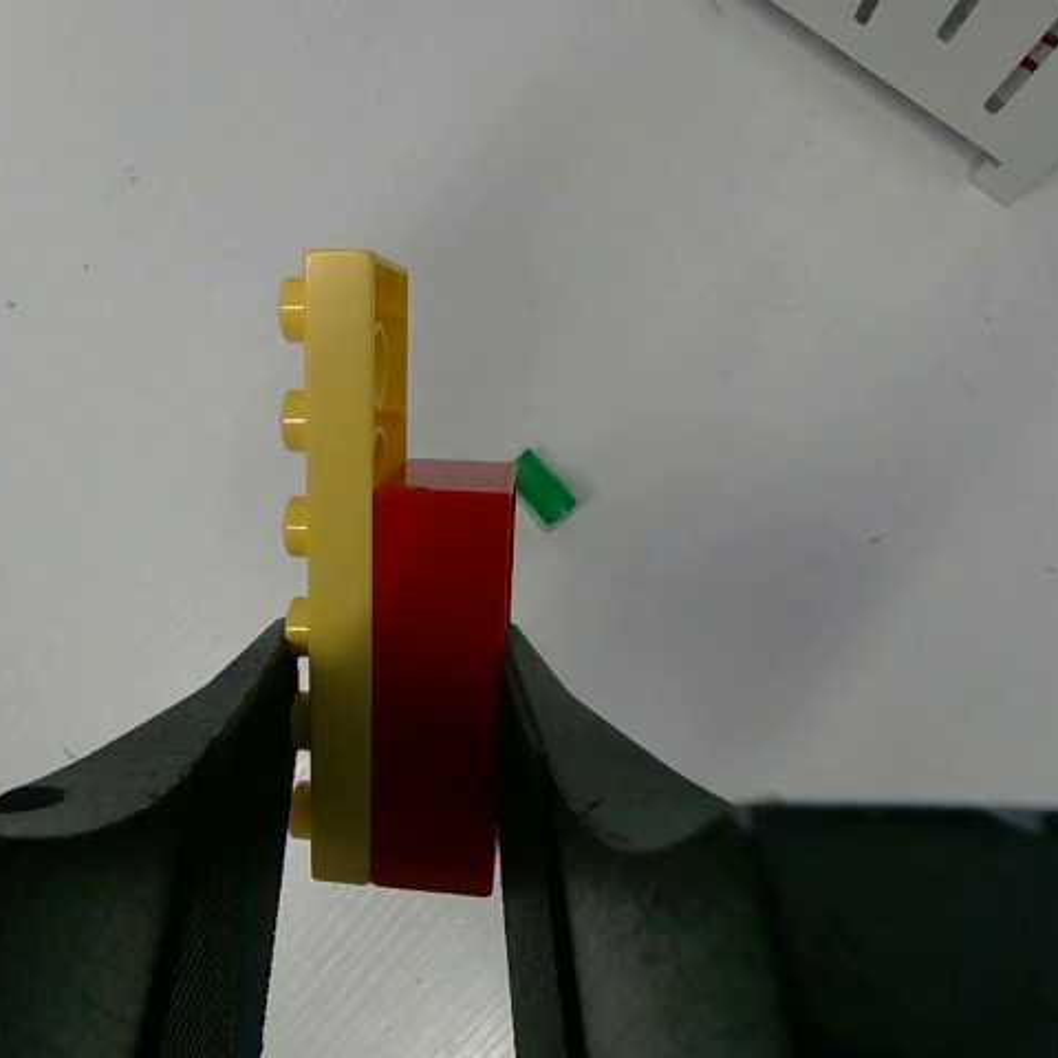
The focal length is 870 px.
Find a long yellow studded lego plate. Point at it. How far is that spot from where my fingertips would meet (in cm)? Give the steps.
Where the fingertips would meet: at (396, 637), depth ≈ 14.9 cm
Long yellow studded lego plate: at (349, 303), depth ≈ 11.7 cm
Ahead = object depth - fingertip depth = 11.7 - 14.9 = -3.2 cm
Right of the fingertips ≈ -0.5 cm
Down from the fingertips ≈ -4.9 cm
Total distance = sqrt(ahead^2 + right^2 + down^2) = sqrt((-3.2)^2 + (-0.5)^2 + (-4.9)^2) = 5.9 cm
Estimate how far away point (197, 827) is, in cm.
8.0
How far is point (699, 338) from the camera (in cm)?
36.6
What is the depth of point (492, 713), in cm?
12.7
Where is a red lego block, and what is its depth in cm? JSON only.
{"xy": [446, 512], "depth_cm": 12.1}
